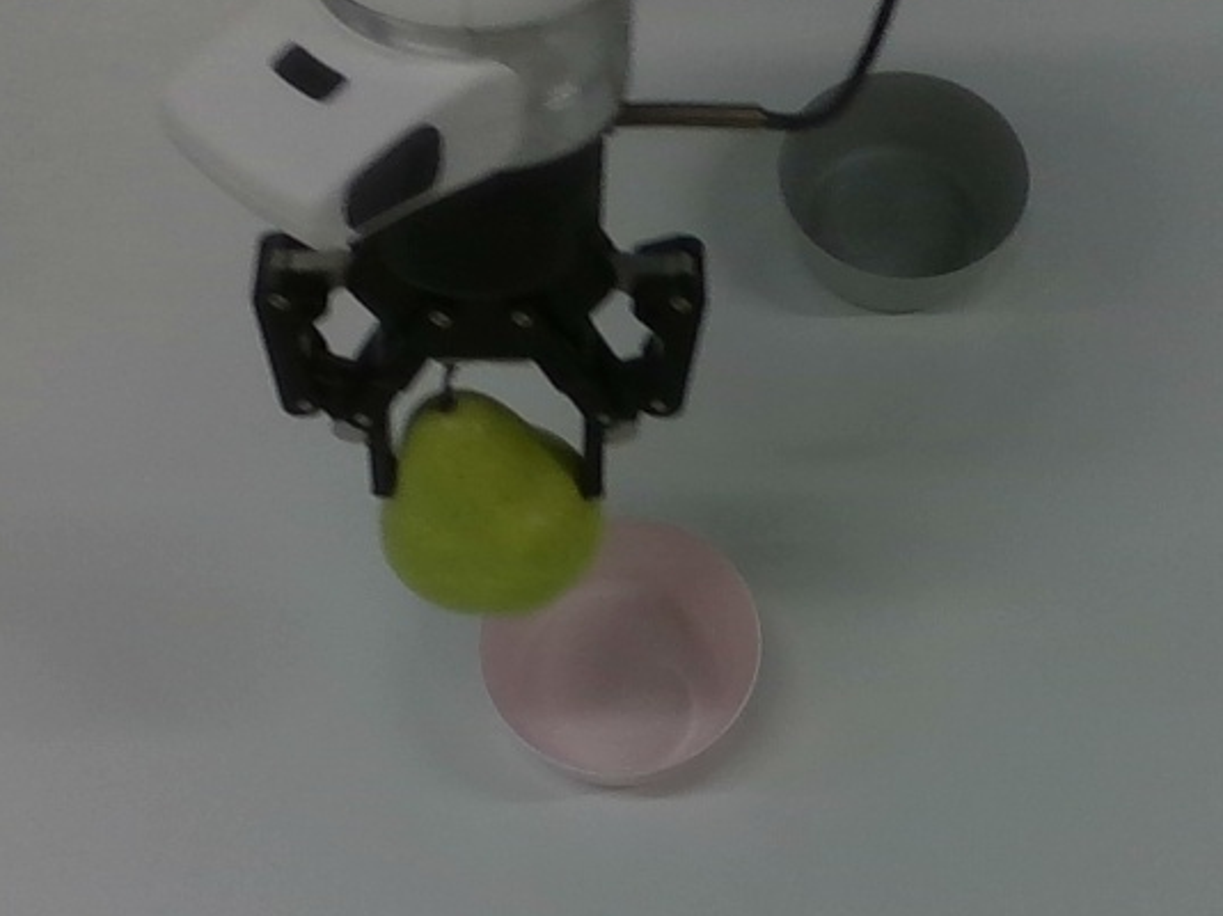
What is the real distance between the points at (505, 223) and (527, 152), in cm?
3.1
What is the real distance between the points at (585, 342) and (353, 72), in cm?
16.2
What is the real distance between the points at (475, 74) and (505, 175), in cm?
5.2
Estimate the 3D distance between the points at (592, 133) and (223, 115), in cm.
10.9
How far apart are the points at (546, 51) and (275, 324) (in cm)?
15.5
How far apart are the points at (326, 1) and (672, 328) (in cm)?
16.1
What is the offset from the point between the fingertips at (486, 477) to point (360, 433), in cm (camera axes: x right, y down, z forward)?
-3.9, -1.3, -3.1
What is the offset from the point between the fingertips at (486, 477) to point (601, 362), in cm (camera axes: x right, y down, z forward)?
4.2, -3.7, -3.3
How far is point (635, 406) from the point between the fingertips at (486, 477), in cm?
6.8
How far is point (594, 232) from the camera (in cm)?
60.8
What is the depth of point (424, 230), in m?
0.578
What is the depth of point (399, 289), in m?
0.627
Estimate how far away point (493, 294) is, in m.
0.595
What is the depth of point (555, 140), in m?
0.552
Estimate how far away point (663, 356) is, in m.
0.653
